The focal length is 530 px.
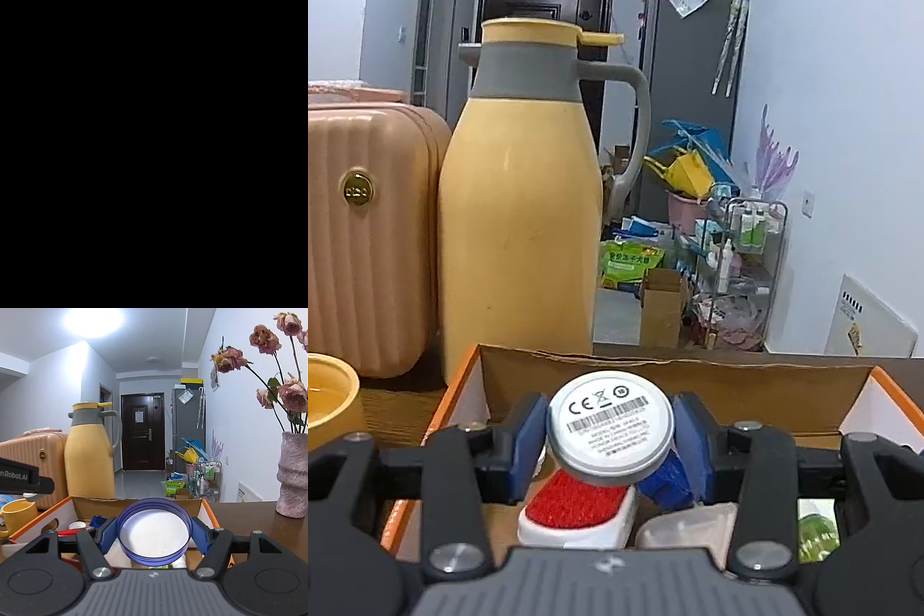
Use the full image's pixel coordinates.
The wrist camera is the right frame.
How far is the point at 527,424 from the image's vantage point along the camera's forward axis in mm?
124

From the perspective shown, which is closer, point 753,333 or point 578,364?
point 578,364

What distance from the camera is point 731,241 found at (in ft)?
6.536

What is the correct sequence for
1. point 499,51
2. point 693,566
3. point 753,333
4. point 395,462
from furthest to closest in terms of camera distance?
point 753,333, point 499,51, point 395,462, point 693,566

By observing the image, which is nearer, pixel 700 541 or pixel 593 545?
pixel 593 545

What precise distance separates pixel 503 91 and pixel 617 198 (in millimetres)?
127

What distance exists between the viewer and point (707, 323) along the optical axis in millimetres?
2173

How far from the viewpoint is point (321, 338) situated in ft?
1.324

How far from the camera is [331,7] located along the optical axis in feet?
6.680

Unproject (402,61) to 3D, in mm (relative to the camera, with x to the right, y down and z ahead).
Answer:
(-1307, -1482, 2761)

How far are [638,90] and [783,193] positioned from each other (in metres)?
1.788

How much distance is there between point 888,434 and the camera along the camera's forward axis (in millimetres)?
360

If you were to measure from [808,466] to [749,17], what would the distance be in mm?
2987

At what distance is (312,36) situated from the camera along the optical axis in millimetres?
2082

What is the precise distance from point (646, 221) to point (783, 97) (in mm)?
1176

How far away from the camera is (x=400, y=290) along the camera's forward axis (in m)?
0.395

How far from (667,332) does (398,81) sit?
219.1cm

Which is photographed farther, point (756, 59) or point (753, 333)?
point (756, 59)

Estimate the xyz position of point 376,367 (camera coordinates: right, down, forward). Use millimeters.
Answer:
(-205, 53, 418)

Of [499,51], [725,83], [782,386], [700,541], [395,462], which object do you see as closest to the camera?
[395,462]

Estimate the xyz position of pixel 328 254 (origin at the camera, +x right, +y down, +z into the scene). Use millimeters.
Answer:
(-231, -41, 376)

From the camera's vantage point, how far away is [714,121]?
281.1cm

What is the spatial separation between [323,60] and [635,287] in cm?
203.4
